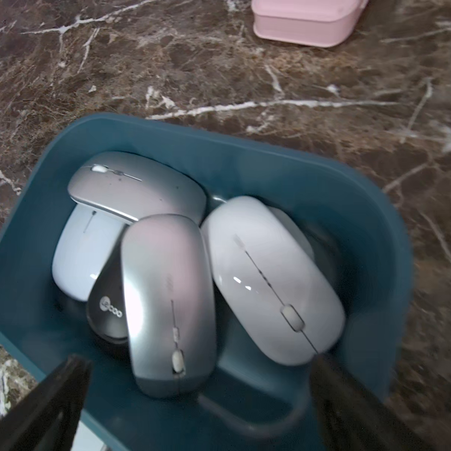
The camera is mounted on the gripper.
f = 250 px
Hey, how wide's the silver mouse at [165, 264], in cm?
5.6 centimetres
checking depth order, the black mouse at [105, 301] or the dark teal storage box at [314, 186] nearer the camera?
the dark teal storage box
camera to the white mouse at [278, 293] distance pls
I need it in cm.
15.2 centimetres
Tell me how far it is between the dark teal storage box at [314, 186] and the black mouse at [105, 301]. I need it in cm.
15.8 centimetres
